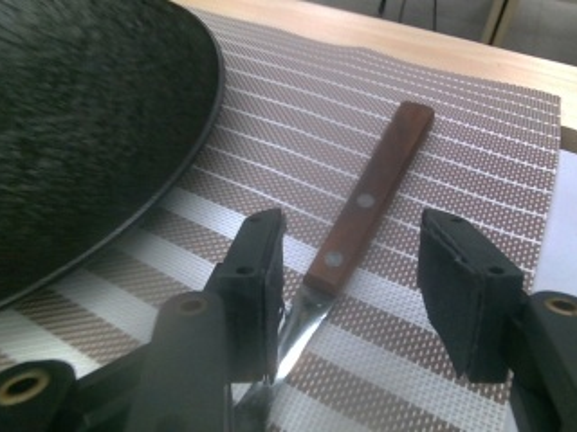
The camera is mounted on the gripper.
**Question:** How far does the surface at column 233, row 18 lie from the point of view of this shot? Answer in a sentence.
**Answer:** The surface at column 233, row 18 has a depth from the camera of 0.268 m.

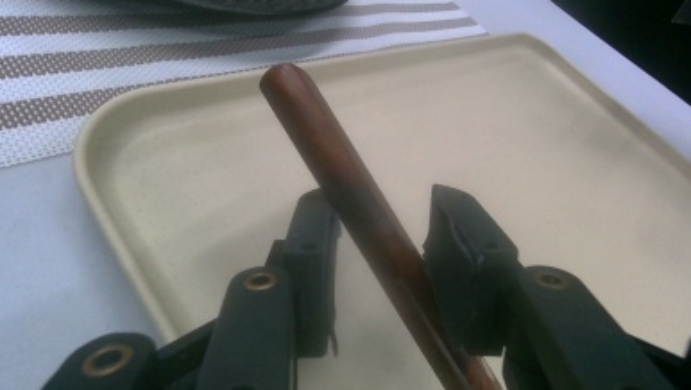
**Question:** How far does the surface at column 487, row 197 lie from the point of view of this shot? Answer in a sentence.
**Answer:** The surface at column 487, row 197 has a depth from the camera of 0.197 m.

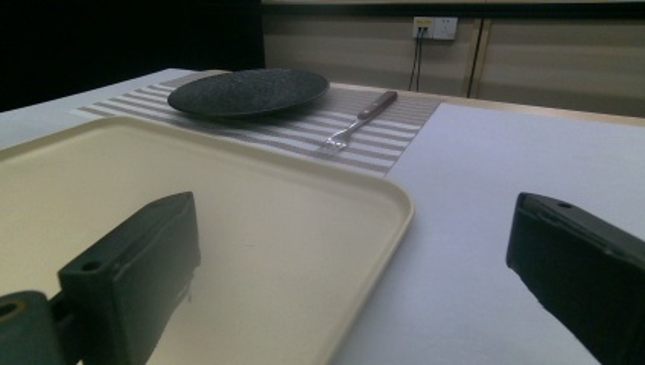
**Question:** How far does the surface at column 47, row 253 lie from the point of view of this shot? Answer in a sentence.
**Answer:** The surface at column 47, row 253 has a depth from the camera of 0.203 m.

